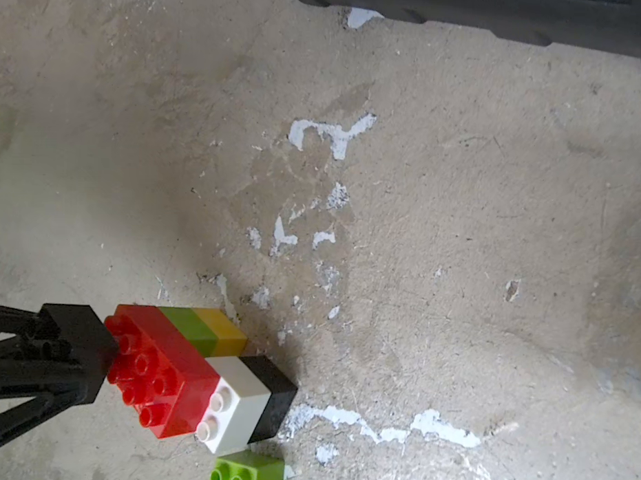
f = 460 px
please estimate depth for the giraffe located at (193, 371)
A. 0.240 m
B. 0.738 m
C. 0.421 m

A.

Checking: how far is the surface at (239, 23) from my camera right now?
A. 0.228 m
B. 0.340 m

B.

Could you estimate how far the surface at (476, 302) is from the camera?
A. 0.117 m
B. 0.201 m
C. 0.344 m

B.

